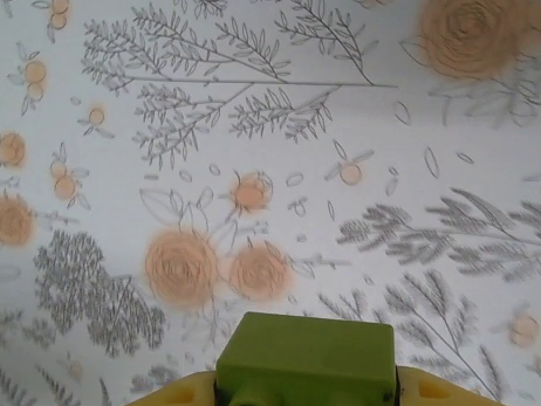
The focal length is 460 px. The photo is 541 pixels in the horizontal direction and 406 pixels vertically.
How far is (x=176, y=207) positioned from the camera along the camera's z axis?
9.07 inches

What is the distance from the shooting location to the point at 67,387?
262mm

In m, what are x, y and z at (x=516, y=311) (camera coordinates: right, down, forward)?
(0.105, 0.046, 0.186)

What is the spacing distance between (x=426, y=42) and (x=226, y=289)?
14.5 centimetres

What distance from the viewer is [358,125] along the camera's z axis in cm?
20.0

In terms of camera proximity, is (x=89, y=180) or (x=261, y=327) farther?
(x=89, y=180)

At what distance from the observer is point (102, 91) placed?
237 mm

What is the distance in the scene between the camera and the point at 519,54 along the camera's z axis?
178mm

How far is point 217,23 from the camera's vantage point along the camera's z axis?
0.706 ft

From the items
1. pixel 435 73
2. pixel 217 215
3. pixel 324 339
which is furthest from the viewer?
pixel 217 215

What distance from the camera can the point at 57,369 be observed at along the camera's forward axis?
263 millimetres

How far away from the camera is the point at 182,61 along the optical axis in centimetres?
22.2

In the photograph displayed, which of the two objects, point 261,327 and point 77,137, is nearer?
point 261,327

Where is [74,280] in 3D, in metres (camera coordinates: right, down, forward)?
(-0.107, 0.042, 0.253)

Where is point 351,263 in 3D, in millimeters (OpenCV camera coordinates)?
(37, 28, 206)

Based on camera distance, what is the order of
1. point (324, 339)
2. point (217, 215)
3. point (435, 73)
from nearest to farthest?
point (324, 339)
point (435, 73)
point (217, 215)

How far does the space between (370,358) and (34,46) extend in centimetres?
24.3

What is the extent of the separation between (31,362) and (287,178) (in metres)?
0.19

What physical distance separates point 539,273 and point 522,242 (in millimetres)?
15

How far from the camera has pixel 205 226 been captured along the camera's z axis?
227mm

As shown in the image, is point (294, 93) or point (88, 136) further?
point (88, 136)

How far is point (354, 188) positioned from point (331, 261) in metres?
0.04

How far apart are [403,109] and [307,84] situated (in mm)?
44
